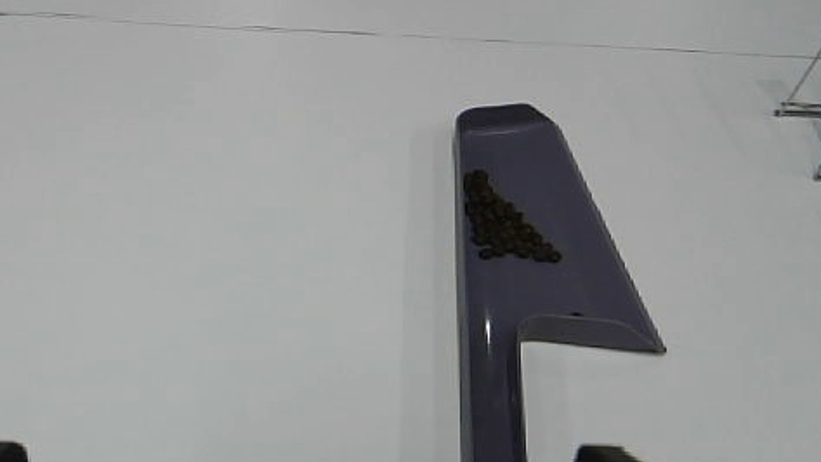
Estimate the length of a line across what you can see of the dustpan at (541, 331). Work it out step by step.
True size ≈ 10.9 cm
Edges: (458, 334), (654, 328)
Apparent size = √((654 − 458)² + (334 − 328)²) = 196 px
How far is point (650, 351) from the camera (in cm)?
46.9
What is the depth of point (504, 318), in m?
0.468
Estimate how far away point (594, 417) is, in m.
0.440
